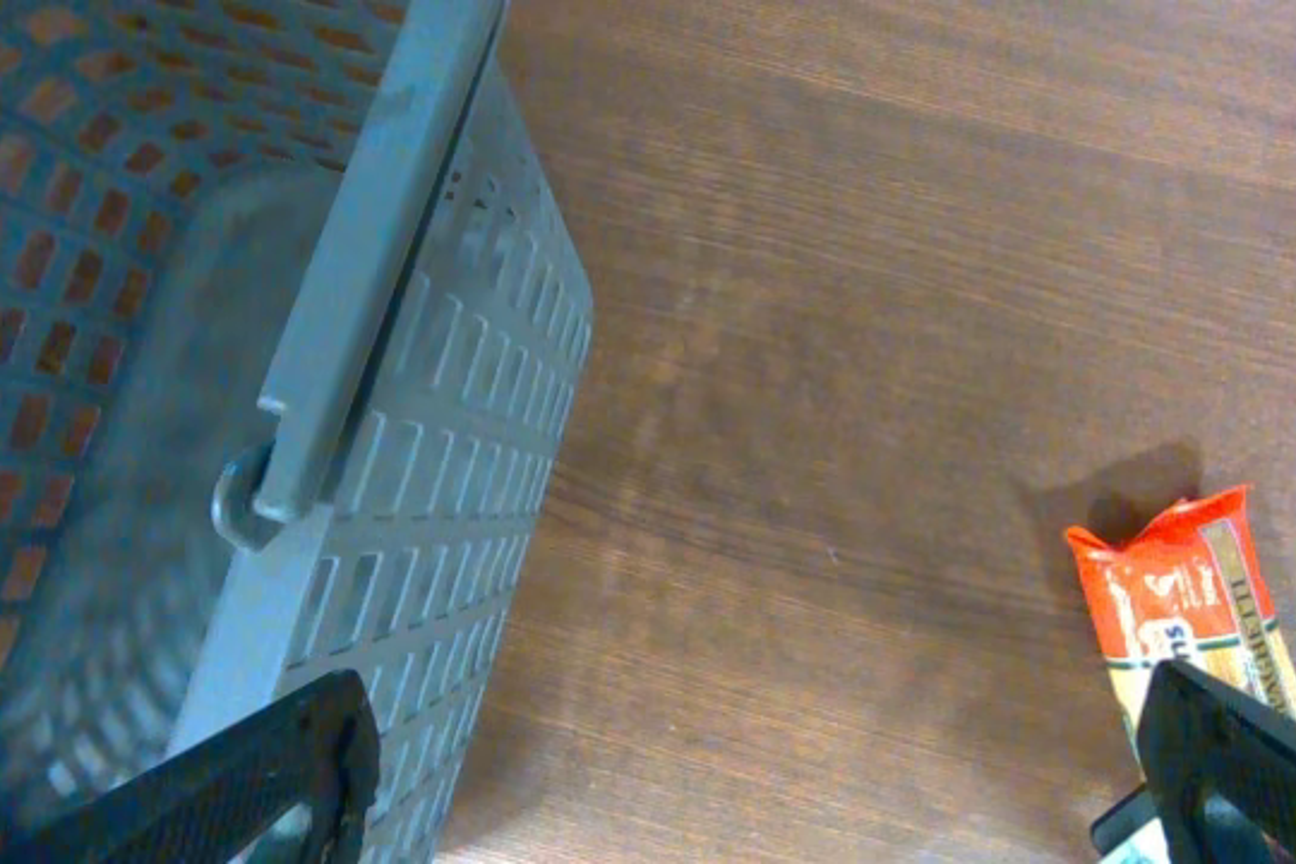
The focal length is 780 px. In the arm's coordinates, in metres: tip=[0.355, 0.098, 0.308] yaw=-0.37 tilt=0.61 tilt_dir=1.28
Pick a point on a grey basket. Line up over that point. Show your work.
Grey basket: at (294, 423)
Going straight down, the gripper lands at: (794, 590)
Error right in the picture ≈ -0.087 m
Error up in the picture ≈ 0.041 m
Picture right, in the arm's axes = (cos(yaw), sin(yaw)) = (cos(-0.37), sin(-0.37)) = (0.932, -0.362)
Picture up, in the arm's axes = (-sin(yaw), cos(yaw)) = (0.362, 0.932)
Move = error right · picture right + error up · picture up = -0.087 · (0.932, -0.362) + 0.041 · (0.362, 0.932) = (-0.066, 0.070) m
Goal = tip + move = (0.355, 0.098) + (-0.066, 0.070) = (0.289, 0.168) m
Length of the move = √((-0.066)² + 0.070²) = 0.096 m
Lined up before moving (within 0.02 m)? 0.096 ≥ 0.02, so no
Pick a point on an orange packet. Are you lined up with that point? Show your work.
Orange packet: at (1179, 601)
Going straight down, the gripper lands at: (794, 590)
Error right in the picture ≈ 0.183 m
Error up in the picture ≈ -0.003 m
Picture right, in the arm's axes = (cos(yaw), sin(yaw)) = (cos(-0.37), sin(-0.37)) = (0.932, -0.362)
Picture up, in the arm's axes = (-sin(yaw), cos(yaw)) = (0.362, 0.932)
Move = error right · picture right + error up · picture up = 0.183 · (0.932, -0.362) + (-0.003) · (0.362, 0.932) = (0.169, -0.069) m
Goal = tip + move = (0.355, 0.098) + (0.169, -0.069) = (0.524, 0.029) m
Length of the move = √(0.169² + (-0.069)²) = 0.183 m
Lined up (within 0.02 m)? 0.183 ≥ 0.02, so no
